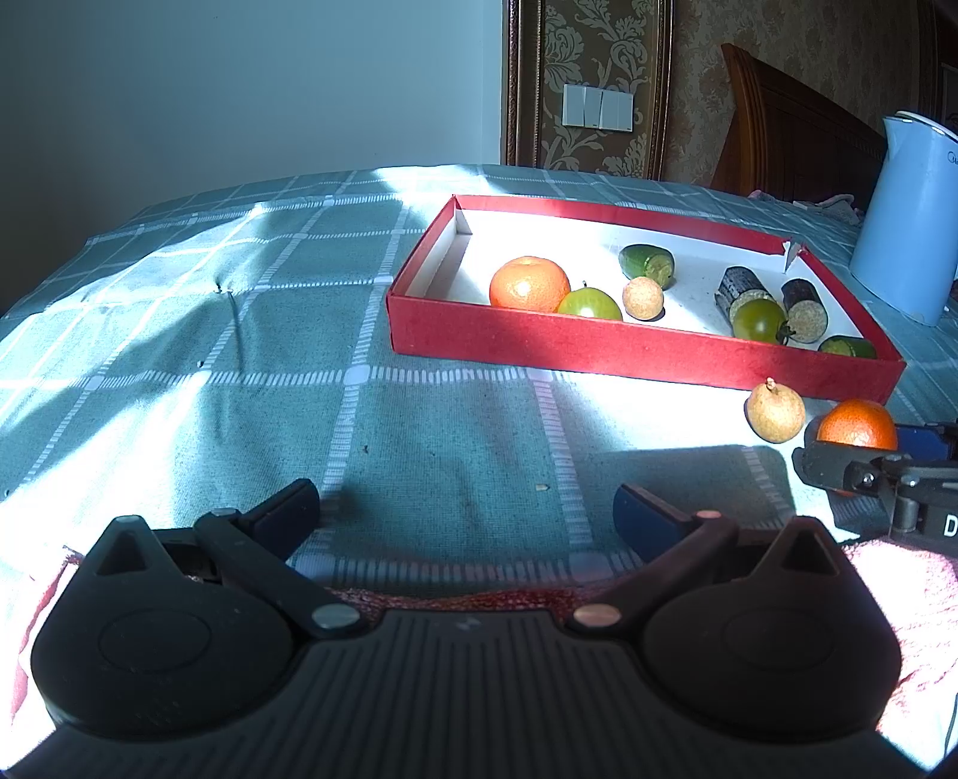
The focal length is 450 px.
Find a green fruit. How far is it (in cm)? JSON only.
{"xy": [587, 301], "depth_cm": 20.7}
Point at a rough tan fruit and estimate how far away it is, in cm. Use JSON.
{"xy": [773, 407], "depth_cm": 16.6}
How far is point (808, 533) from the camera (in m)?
0.069
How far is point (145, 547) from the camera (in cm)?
6.8
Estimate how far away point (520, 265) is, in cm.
23.0
